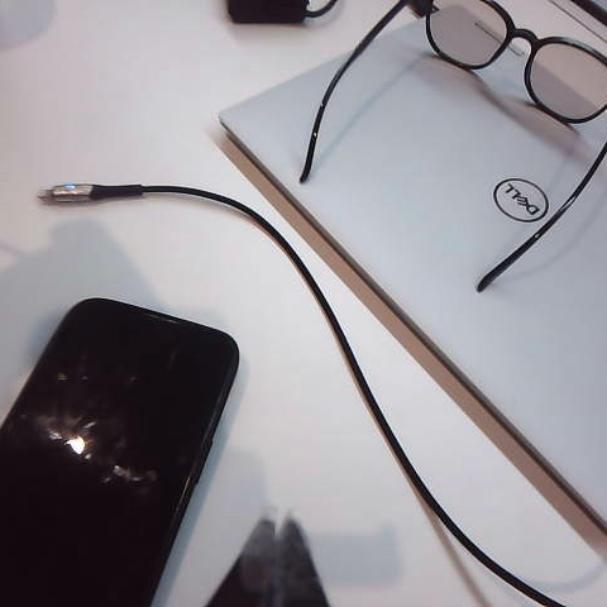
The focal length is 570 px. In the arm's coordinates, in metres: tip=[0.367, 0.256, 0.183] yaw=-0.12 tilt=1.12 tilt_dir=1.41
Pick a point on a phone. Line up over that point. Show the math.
Phone: at (66, 517)
Spot straight below the gripper: (269, 605)
Offset right in the image ≈ -0.078 m
Offset up in the image ≈ 0.025 m
Image right, in the arm's axes = (cos(yaw), sin(yaw)) = (cos(-0.12), sin(-0.12)) = (0.993, -0.120)
Image up, in the arm's axes = (-sin(yaw), cos(yaw)) = (0.120, 0.993)
Move = offset right × image right + offset up × image up = -0.078 × (0.993, -0.120) + 0.025 × (0.120, 0.993) = (-0.074, 0.034) m
Target = tip + move = (0.367, 0.256) + (-0.074, 0.034) = (0.293, 0.290) m
Distance to move = √((-0.074)² + 0.034²) = 0.081 m
Lined up to begin with (within 0.02 m)? 0.081 ≥ 0.02, so no
